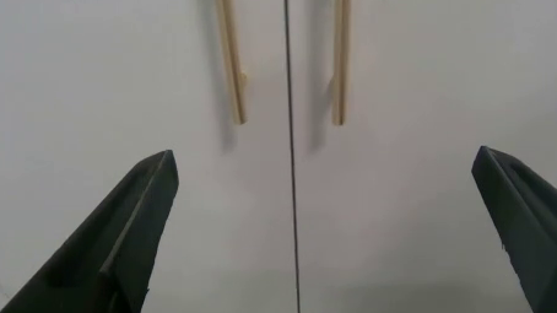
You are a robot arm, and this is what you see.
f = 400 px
What's the depth of the spot at 319,269 in this frame?
From the viewpoint of this photo, the spot at 319,269 is 50.2 centimetres away.

Work out how far the spot at 306,19 is from the camera's viewpoint.
Looking through the camera, the spot at 306,19 is about 31.5 centimetres away.

The spot at 319,269 to the spot at 28,6, how far?
The Euclidean distance from the spot at 319,269 to the spot at 28,6 measures 39.7 centimetres.

So how far away from us is the spot at 445,39 in this picture?
From where the picture was taken, the spot at 445,39 is about 31.6 centimetres away.

Given the spot at 28,6 and the spot at 506,295, return the one closer to the camera.
Between the spot at 28,6 and the spot at 506,295, the one that comes first in depth is the spot at 28,6.

